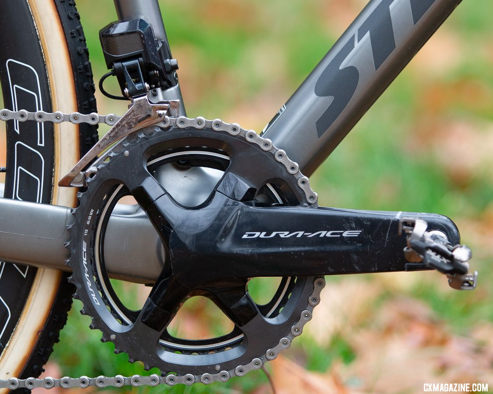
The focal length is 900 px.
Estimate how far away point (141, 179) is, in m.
0.64
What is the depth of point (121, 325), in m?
0.66
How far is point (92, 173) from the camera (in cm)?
64.8
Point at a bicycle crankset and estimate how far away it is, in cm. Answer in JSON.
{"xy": [229, 244], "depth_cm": 64.5}
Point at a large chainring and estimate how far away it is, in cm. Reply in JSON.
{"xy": [145, 170], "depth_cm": 64.3}
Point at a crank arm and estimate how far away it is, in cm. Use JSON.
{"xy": [288, 239], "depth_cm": 64.6}
